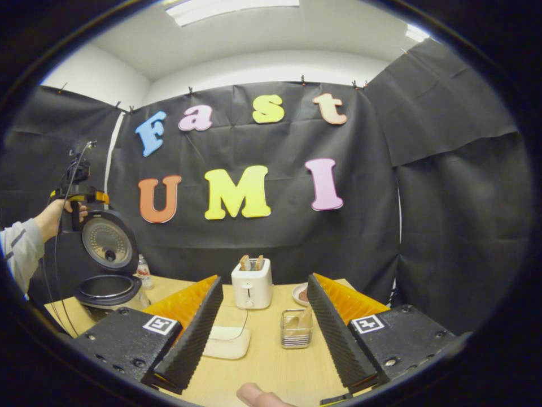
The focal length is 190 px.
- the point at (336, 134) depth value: 37.8 inches
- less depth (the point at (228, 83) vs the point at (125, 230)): the point at (125, 230)
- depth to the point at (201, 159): 38.0 inches
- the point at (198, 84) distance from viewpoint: 41.4 inches
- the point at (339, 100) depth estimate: 39.7 inches
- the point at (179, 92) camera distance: 40.3 inches
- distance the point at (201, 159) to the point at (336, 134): 31.7 inches
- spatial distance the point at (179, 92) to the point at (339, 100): 46.7 inches
